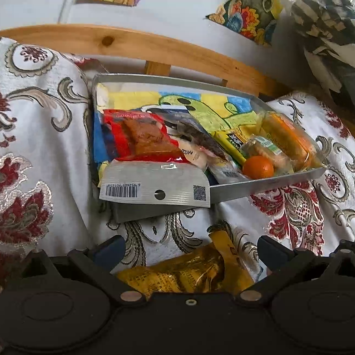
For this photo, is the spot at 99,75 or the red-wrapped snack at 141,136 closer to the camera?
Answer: the red-wrapped snack at 141,136
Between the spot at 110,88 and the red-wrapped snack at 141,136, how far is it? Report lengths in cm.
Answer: roughly 18.9 cm
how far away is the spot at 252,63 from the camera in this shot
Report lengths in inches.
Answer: roughly 19.5 in
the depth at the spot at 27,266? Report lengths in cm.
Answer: roughly 6.8 cm
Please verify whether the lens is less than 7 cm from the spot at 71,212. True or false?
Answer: false
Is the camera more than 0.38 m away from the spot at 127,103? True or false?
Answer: false
